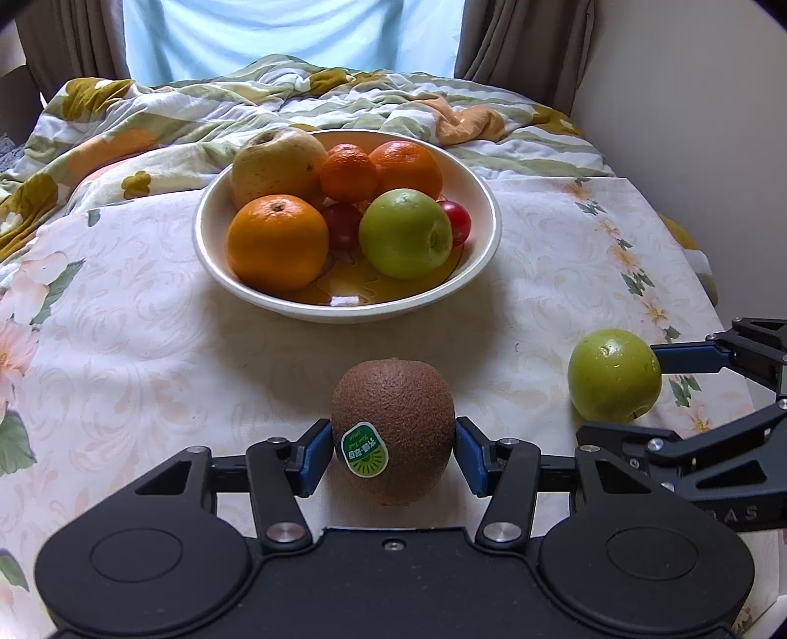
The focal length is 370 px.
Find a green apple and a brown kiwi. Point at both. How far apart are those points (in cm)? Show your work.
Green apple: at (406, 236), depth ≈ 18.3 cm
Brown kiwi: at (403, 398), depth ≈ 12.7 cm
Difference across the image ≈ 7.4 cm
Depth difference = 18.3 - 12.7 = 5.6 cm
Straight-line distance = sqrt(difference across the image^2 + depth difference^2) = sqrt(7.4^2 + 5.6^2) = 9.3 cm
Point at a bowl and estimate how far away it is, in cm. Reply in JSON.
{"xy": [463, 187], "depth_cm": 24.4}
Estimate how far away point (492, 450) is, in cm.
10.6
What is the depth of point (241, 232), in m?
0.171
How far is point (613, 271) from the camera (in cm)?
25.3
